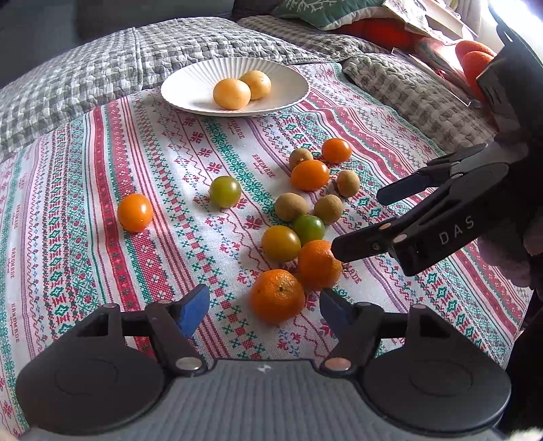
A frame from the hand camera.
Query: How far does the large orange fruit at (276,296) sit from the yellow fruit at (230,92), in cm? Roughly is fine. Number only.
Result: 26
Query: What's the camera depth reading for the striped patterned cloth at (68,259), in cm? Roughly is fine. Number only.
Result: 18
Query: Which of the large orange fruit at (276,296) or the white ribbed plate at (187,89) is the shorter distance from the camera?
Result: large orange fruit
Query: how wide would u say the large orange fruit at (276,296) is
[cm] Roughly is fine. Number only.
Result: 4
Query: Between the striped patterned cloth at (68,259) and the white ribbed plate at (187,89), what's the distance, in cm? Roughly is fine. Number only.
Result: 28
